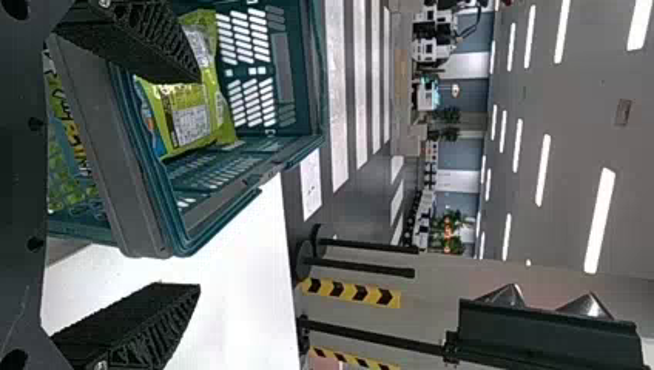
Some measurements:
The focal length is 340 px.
The range from the camera to the surface at (505, 184) is 29 feet.
Measured point to point, the surface at (559, 79) and the surface at (130, 327) are 21 feet apart.
The camera's distance to the surface at (559, 79) comes out to 17 feet.
Measured in 3D, the distance from the surface at (475, 154) to the surface at (401, 37) is 28 feet.
In camera coordinates, the surface at (401, 14) has a depth of 21 feet.
From the viewpoint of this photo, the surface at (475, 154) is 45 feet away.
The estimated depth of the surface at (401, 37) from the camera is 22 feet.
The camera sees the surface at (537, 190) at a depth of 19 feet.
